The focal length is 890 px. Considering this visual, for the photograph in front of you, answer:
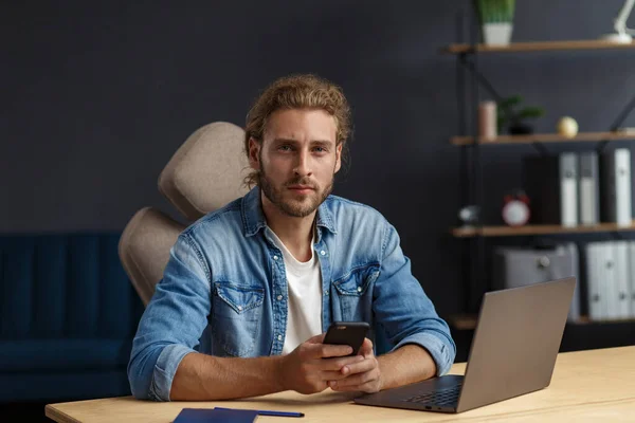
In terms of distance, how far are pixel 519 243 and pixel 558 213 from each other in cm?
46

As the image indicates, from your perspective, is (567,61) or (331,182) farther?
(567,61)

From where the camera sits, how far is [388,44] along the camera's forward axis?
15.6 ft

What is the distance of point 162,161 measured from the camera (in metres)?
4.72

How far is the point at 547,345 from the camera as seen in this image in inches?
61.5

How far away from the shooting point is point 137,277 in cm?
255

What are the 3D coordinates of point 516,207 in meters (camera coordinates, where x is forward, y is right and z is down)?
(4.41, 0.99, -0.02)

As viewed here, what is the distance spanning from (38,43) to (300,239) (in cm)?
315

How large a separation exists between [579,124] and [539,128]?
222mm

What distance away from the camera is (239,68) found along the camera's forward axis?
4734 mm

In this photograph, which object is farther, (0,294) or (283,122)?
(0,294)

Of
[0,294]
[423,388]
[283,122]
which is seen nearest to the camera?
[423,388]

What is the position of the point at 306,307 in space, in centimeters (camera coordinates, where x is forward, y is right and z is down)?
(198, -2, 21)

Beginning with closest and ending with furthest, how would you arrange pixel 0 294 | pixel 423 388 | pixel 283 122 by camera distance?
pixel 423 388 → pixel 283 122 → pixel 0 294

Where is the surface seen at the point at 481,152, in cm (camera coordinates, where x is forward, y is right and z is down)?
(476, 87, -31)

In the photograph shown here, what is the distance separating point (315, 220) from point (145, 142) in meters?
2.84

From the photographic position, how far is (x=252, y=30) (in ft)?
15.5

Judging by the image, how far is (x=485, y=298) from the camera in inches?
52.1

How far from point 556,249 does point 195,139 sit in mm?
2476

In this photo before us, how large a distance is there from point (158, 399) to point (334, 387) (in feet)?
1.03

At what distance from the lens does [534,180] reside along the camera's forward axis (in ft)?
14.8

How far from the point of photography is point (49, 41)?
4.66m

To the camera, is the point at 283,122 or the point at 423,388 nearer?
the point at 423,388
